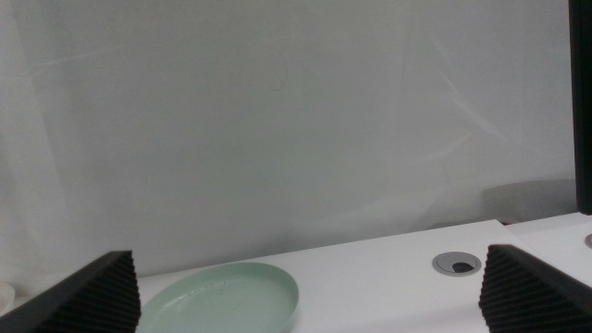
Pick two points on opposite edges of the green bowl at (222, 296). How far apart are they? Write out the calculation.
Real span: about 18.0 cm
Edge pixels: (153, 297), (298, 297)
Apparent span = 298 - 153 = 145 px
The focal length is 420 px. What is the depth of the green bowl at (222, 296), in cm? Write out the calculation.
Depth = focal length * real span / apparent span = 420 * 18.0 / 145 = 52.1 cm
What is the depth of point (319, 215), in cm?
62.7
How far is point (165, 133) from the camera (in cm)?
56.9
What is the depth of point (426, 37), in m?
0.579
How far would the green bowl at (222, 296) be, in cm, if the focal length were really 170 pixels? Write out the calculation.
Depth = focal length * real span / apparent span = 170 * 18.0 / 145 = 21.1 cm
